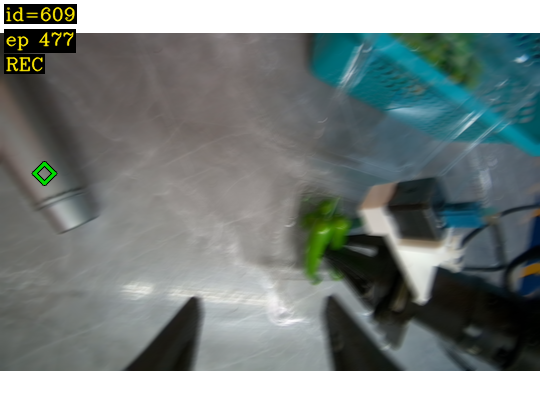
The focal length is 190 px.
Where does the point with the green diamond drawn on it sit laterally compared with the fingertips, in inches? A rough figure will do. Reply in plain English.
Roughly 6in to the left for the point with the green diamond drawn on it.
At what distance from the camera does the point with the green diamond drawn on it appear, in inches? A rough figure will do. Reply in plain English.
Approximately 5in.
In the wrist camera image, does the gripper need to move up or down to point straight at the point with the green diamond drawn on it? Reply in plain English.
The gripper should go up.
